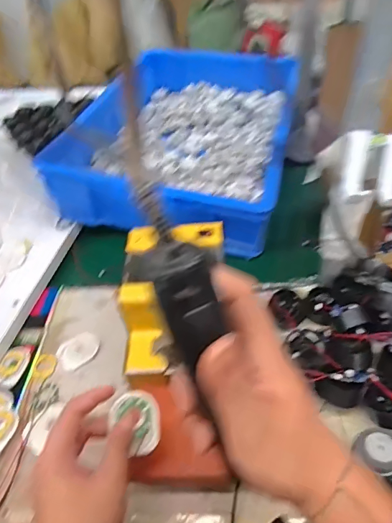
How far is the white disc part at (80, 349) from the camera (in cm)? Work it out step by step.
Edge pixels: (58, 362), (98, 338)
Physical size: about 6.9 cm
Apparent size = sqrt((98 - 58)^2 + (362 - 338)^2) = 47 px
Focal length: about 400 px
Depth = focal length * physical size / apparent size = 400 * 6.9 / 47 = 58.7 cm
